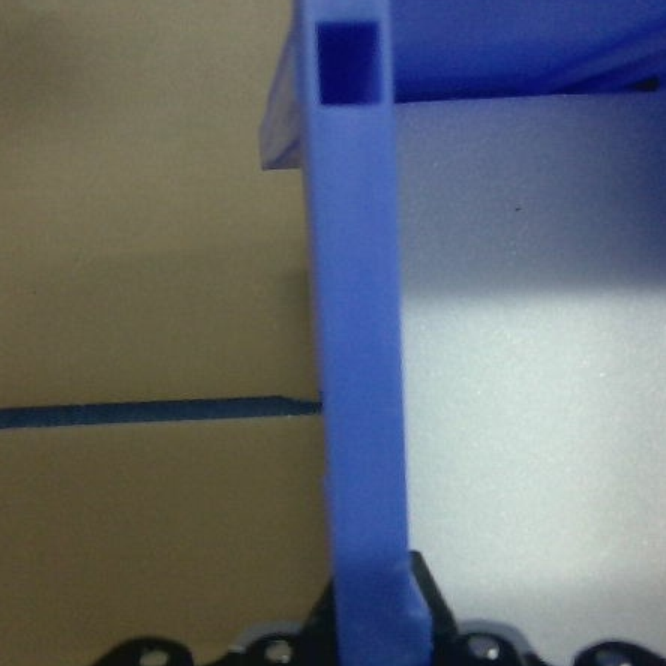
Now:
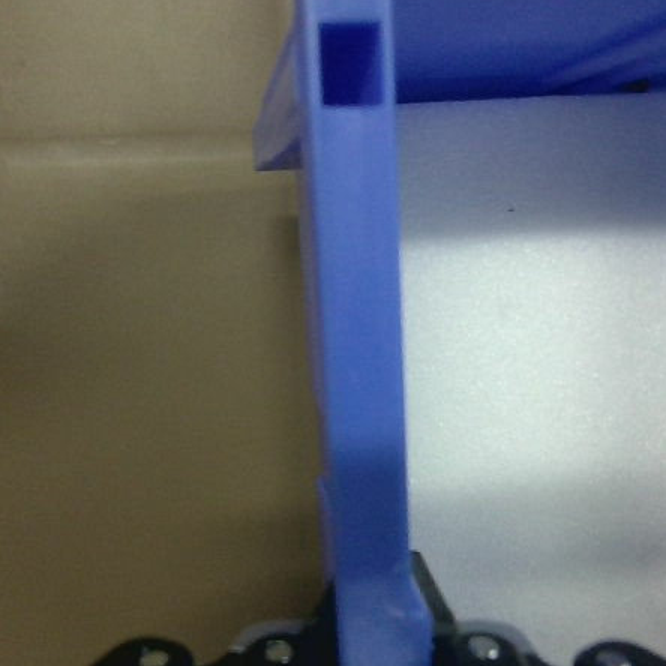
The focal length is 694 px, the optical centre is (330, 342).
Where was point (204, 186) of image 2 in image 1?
out of view
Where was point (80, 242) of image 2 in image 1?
out of view
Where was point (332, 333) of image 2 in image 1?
moved
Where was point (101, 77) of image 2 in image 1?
out of view
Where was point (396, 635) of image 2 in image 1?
moved
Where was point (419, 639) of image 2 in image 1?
moved
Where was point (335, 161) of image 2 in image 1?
moved
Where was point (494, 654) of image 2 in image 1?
on the gripper
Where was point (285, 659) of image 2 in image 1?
on the gripper
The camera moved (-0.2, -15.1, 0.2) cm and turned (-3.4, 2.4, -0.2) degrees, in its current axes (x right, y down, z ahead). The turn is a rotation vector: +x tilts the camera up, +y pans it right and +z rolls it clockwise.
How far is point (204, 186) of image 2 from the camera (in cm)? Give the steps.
Match in image 1: out of view, so can't triangulate
Estimated depth ≈ 26.6 cm
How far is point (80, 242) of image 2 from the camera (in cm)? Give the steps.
Match in image 1: out of view, so can't triangulate
Estimated depth ≈ 26.7 cm
